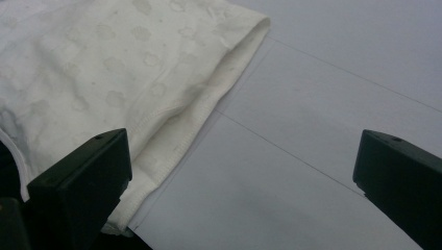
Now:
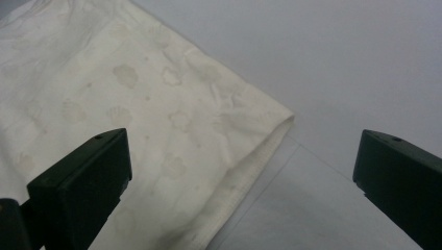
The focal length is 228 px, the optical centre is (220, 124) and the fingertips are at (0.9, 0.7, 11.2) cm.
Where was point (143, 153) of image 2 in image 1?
[163, 54]
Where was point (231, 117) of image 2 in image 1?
[225, 24]
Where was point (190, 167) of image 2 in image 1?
[199, 57]
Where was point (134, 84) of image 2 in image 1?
[150, 12]
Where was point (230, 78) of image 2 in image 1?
[221, 1]
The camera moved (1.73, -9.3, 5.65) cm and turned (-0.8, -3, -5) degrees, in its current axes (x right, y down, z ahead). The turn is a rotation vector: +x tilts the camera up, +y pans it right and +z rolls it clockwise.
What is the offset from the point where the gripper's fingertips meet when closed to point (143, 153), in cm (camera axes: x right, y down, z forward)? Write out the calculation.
Same point in image 1: (163, 54)
Lens distortion: small
Corrected for the turn = (163, 54) rotated by (0.8, 3, 5) degrees = (182, 47)
Disparity in y = 47 - 153 = -106 px
Pixels from centre = 47 - 124 = -77 px
Depth = (focal length * move down - pixels from centre * move ahead) / disparity = (228 * (-9.3) - (-77) * 5.65) / (-106) = (-2120.4 - (-435.05)) / (-106) = -1685.35 / (-106) = 15.9 cm
Right of the camera = (x - centre x) * depth / focal length = (143 - 220) * 15.9 / 228 = -5.4 cm
Down from the camera = (y - centre y) * depth / focal length = (153 - 124) * 15.9 / 228 = 2.0 cm
From the fingertips = (right, down, depth) - fingertips = (-5.4, 2.0, 15.9) - (0.9, 0.7, 11.2) = (-6.3, 1.3, 4.7) cm
Between the fingers? no
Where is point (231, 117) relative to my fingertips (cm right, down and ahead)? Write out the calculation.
Same point in image 1: (225, 24)
Lens distortion: small
Corrected for the turn = (225, 24) rotated by (0.8, 3, 5) degrees = (246, 21)
Disparity in y = 21 - 117 = -96 px
Pixels from centre = 21 - 124 = -103 px
Depth = (focal length * move down - pixels from centre * move ahead) / disparity = (228 * (-9.3) - (-103) * 5.65) / (-96) = (-2120.4 - (-581.95)) / (-96) = -1538.45 / (-96) = 16.0 cm
Right of the camera = (x - centre x) * depth / focal length = (231 - 220) * 16.0 / 228 = 0.8 cm
Down from the camera = (y - centre y) * depth / focal length = (117 - 124) * 16.0 / 228 = -0.5 cm
From the fingertips = (right, down, depth) - fingertips = (0.8, -0.5, 16.0) - (0.9, 0.7, 11.2) = (-0.1, -1.2, 4.8) cm
Between the fingers? no
